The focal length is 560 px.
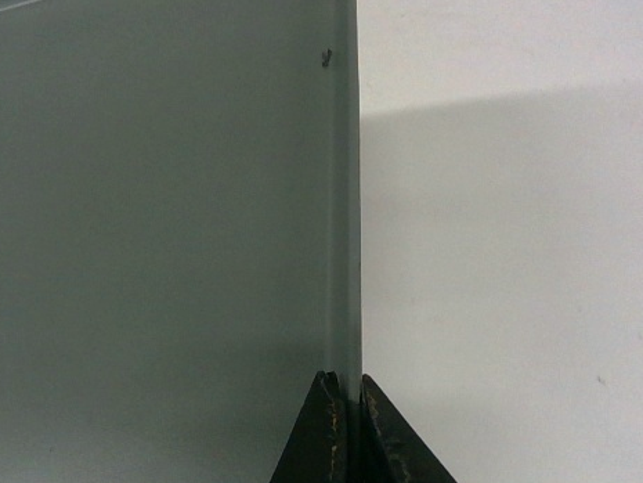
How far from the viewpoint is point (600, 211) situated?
0.277 meters

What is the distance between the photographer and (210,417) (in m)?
0.110

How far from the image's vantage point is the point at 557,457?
0.221 meters

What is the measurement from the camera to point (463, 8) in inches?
14.93

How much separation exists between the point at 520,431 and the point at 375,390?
16.6 cm

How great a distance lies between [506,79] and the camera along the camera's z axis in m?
0.337

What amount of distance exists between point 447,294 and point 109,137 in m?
0.174

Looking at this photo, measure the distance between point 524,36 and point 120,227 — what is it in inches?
11.85

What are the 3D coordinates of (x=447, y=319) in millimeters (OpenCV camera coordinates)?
(59, 37, 263)

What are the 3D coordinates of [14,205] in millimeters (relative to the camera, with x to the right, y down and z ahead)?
(-90, -11, 157)

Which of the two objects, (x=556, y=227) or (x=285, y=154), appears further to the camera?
(x=556, y=227)

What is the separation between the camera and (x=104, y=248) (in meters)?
0.140

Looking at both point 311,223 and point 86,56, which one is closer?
point 311,223

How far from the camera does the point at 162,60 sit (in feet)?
0.566

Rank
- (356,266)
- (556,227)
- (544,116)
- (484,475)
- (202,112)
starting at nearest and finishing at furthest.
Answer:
(356,266) < (202,112) < (484,475) < (556,227) < (544,116)

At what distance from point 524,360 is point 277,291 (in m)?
0.163

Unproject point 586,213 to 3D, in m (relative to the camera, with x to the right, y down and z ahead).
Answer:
(0.129, -0.013, 0.278)

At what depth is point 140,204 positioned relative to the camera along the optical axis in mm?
145

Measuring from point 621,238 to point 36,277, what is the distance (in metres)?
0.249

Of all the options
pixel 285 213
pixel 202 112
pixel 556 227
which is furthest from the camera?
pixel 556 227

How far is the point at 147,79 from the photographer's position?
170mm

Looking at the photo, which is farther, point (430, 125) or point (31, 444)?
point (430, 125)

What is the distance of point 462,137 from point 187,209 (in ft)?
0.723
